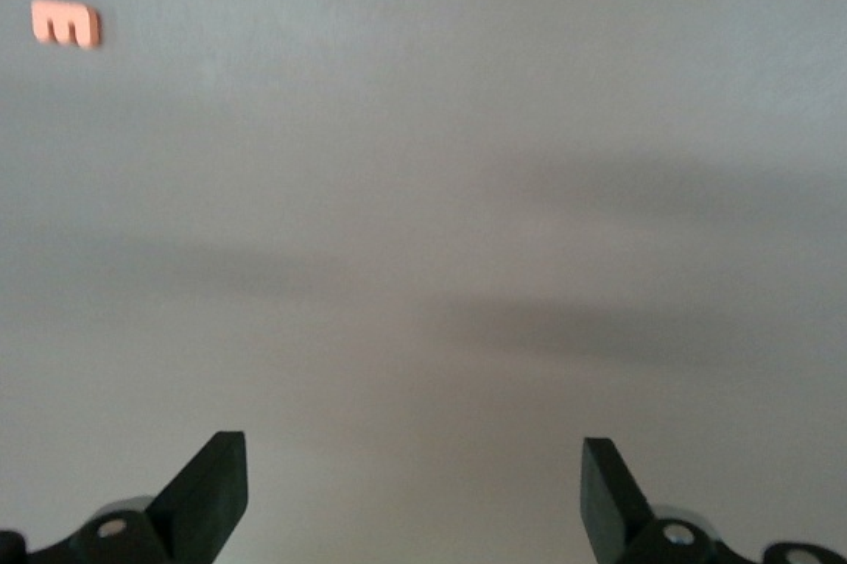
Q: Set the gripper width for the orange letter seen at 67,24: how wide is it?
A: 23 millimetres
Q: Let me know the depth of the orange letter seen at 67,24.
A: 306 millimetres
